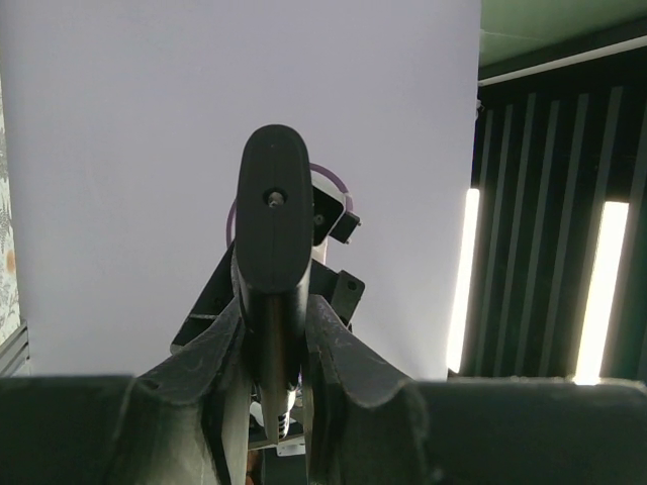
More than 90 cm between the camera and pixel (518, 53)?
Yes
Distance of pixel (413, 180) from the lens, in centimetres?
Approx. 98.8 cm
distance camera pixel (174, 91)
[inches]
Approx. 31.5 in
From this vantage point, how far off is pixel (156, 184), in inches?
Approx. 32.0 in
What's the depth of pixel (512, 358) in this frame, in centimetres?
Approx. 272.0 cm
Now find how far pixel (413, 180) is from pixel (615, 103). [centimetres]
Approx. 160.3 cm
